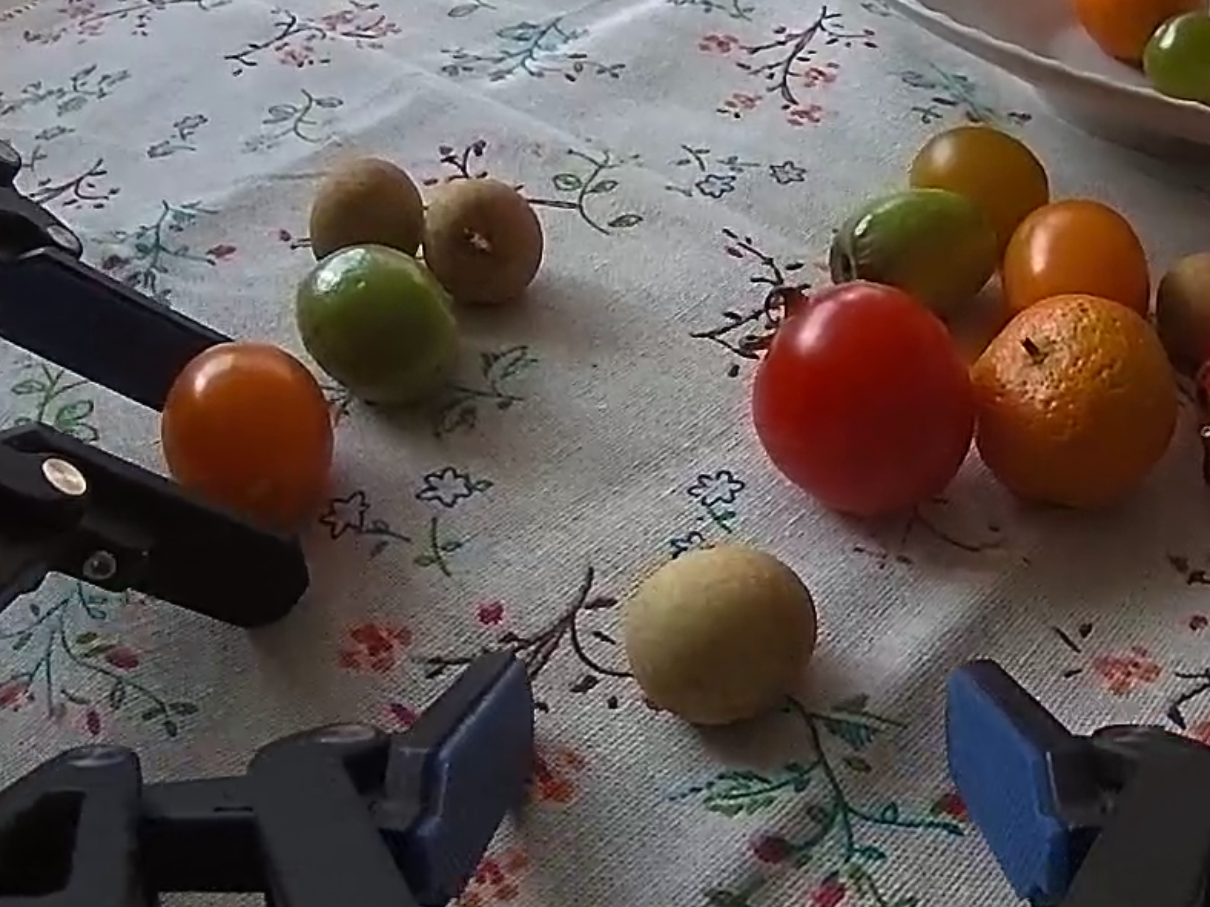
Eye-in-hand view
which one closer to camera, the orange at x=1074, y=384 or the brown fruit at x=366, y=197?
the orange
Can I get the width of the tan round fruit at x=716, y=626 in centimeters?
2.7 cm
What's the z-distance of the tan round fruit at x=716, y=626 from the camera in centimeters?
15.2 cm
